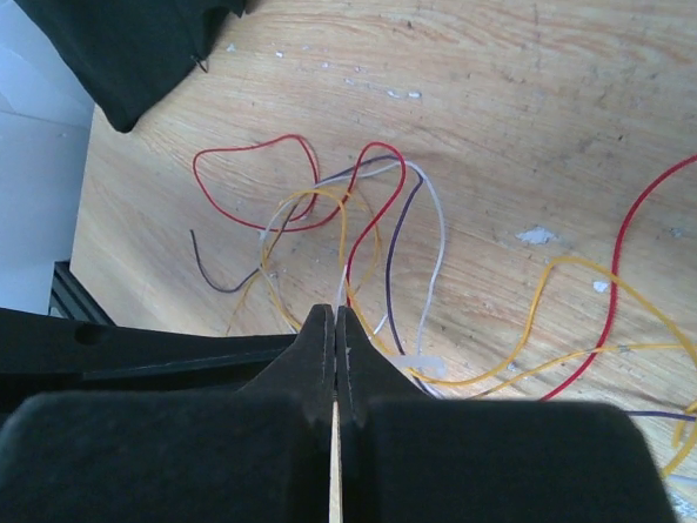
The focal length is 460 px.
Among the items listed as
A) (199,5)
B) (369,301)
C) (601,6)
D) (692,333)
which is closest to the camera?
(692,333)

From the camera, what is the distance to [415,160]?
0.849 feet

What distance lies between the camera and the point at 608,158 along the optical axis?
0.194 m

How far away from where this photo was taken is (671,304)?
17.9cm

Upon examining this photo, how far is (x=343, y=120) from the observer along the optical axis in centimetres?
29.6

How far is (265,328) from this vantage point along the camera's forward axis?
347mm

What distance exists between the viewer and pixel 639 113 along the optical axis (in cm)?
18.6

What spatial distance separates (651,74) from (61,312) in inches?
28.31

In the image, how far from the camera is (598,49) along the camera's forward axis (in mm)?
197

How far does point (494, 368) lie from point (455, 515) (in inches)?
8.37

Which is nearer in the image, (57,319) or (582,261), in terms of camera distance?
(57,319)

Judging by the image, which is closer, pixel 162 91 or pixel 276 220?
pixel 276 220

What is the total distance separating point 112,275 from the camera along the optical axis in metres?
0.538

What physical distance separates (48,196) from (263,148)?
0.458 m

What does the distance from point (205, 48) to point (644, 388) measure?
38.9cm

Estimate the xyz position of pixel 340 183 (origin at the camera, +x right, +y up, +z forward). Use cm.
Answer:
(-0.5, 5.0, 29.7)

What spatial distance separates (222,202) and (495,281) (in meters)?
0.245

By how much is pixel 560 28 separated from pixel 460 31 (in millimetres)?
53

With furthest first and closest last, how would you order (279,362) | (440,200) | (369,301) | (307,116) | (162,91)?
(162,91), (307,116), (369,301), (440,200), (279,362)

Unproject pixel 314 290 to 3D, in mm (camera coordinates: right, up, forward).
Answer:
(-23, -20, 312)

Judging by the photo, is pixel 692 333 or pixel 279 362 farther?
pixel 692 333

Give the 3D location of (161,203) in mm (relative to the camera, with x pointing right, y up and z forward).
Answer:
(-186, 57, 458)

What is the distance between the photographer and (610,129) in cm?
19.4
